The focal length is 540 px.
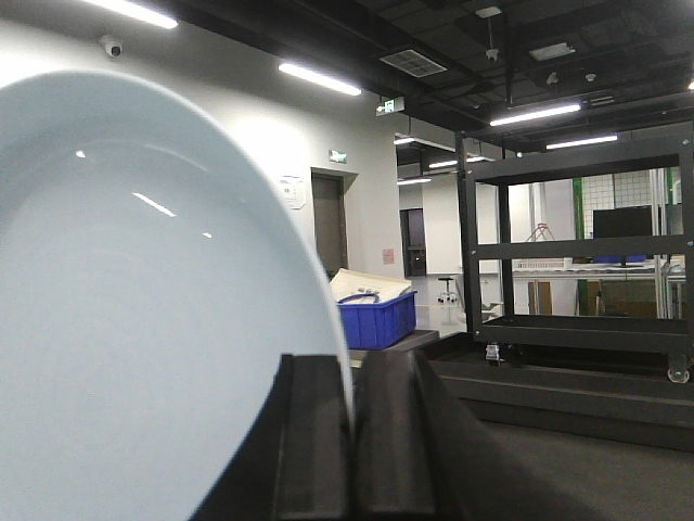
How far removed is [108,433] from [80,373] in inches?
0.78

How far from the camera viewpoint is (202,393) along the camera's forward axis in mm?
152

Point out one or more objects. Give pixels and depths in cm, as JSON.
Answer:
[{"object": "pale plate", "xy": [142, 327], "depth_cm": 16.0}]

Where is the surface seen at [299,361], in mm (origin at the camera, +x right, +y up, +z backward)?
(-9, -23, -105)

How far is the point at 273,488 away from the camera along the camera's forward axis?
0.240ft

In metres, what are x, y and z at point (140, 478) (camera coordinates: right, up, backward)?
(-0.058, -0.066, -0.152)

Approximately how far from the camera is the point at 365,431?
0.291 feet

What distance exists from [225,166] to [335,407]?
3.12 inches

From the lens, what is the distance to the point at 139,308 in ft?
0.527

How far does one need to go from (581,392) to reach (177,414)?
40.99 inches

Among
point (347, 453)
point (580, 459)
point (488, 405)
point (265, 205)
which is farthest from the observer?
point (488, 405)

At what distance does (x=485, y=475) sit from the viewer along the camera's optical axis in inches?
2.88

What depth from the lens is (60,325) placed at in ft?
0.541

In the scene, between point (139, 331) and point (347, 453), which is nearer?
point (347, 453)

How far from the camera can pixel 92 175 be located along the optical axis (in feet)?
0.554

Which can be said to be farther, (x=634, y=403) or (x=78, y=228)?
(x=634, y=403)

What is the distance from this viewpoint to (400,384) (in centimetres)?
9.9
